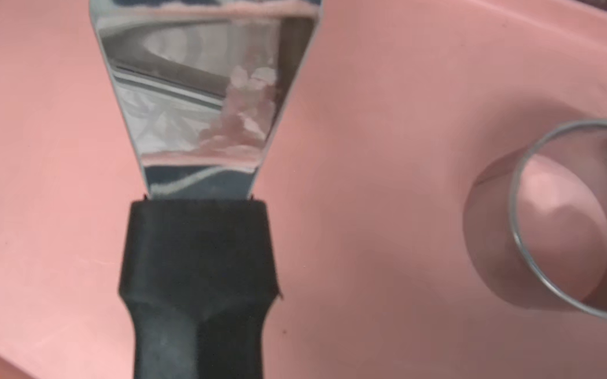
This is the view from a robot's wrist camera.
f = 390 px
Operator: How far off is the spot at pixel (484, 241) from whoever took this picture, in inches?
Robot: Estimated at 8 inches.
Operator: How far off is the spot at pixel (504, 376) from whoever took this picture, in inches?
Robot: Estimated at 8 inches.
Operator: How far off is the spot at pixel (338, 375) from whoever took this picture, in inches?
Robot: Estimated at 7 inches.
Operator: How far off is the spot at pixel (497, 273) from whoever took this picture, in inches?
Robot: Estimated at 8 inches.
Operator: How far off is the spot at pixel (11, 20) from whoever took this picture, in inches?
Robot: Estimated at 7 inches.
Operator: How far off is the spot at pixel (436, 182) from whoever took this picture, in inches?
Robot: Estimated at 8 inches.
